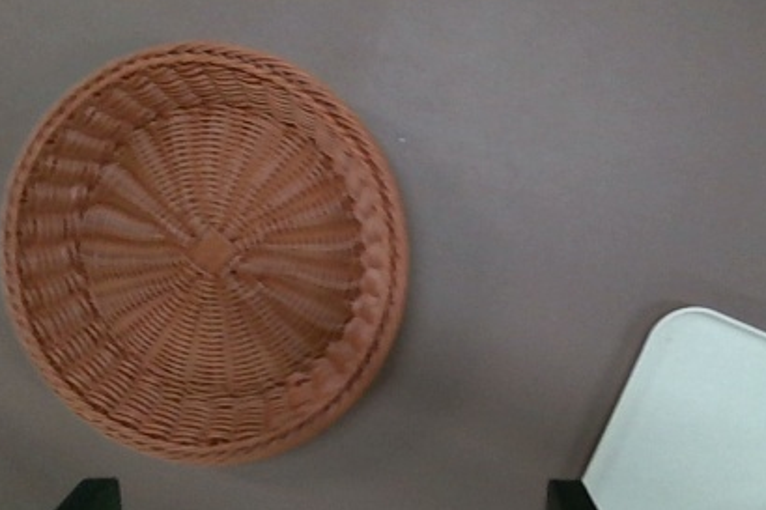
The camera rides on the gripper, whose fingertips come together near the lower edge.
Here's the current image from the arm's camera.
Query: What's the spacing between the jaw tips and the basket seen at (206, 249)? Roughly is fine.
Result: approx. 0.40 m
